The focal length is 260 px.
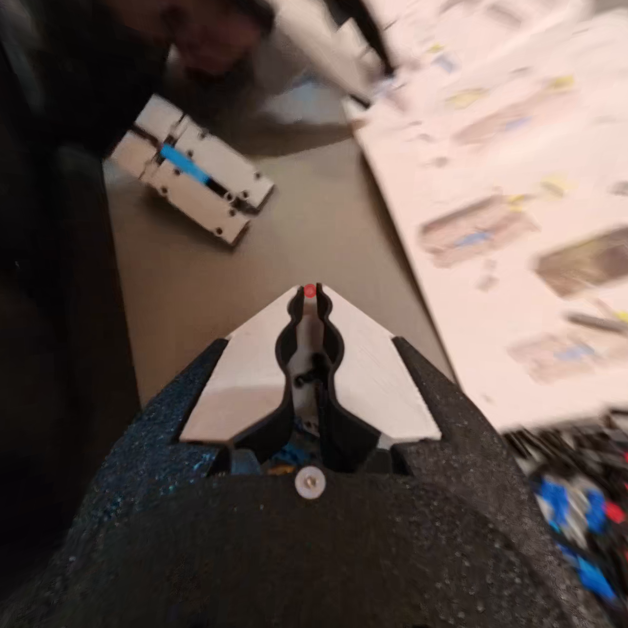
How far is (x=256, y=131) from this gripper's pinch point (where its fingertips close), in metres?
0.145

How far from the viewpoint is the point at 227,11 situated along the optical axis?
0.501 ft

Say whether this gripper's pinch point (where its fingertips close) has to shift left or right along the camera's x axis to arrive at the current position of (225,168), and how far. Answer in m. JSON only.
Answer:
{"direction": "left", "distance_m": 0.062}

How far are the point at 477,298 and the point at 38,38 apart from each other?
1.121 feet

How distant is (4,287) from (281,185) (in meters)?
0.199

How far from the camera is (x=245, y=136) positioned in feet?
0.683

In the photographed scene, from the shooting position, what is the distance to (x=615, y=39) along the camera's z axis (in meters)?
0.125

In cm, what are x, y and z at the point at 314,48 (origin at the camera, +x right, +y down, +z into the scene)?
(0.0, -13.9, 13.8)

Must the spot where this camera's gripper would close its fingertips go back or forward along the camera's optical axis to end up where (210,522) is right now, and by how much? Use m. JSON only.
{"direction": "back", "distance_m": 0.106}

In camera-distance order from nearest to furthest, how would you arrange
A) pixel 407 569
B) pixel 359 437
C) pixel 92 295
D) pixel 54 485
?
pixel 407 569
pixel 359 437
pixel 54 485
pixel 92 295

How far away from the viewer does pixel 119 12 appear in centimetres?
17.0

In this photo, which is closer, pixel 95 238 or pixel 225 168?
pixel 225 168

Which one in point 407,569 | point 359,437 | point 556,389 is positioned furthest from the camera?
point 556,389

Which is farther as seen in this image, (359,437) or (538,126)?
(538,126)

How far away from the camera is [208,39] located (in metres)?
0.175

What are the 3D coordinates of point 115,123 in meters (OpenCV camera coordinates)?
(-0.188, -0.180, 0.250)

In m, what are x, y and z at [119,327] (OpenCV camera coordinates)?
(-0.164, 0.011, 0.222)

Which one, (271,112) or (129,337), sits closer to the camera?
(271,112)

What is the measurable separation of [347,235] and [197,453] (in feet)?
0.491

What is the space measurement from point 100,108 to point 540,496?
0.410 metres

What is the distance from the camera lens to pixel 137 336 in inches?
8.78

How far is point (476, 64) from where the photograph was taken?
15.2 cm

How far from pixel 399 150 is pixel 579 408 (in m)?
0.163

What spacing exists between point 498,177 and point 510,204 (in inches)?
0.61

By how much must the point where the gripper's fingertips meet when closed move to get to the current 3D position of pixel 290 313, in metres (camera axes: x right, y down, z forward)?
(-0.009, 0.015, -0.042)

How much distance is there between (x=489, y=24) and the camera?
0.491ft

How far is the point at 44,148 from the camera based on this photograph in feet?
0.730
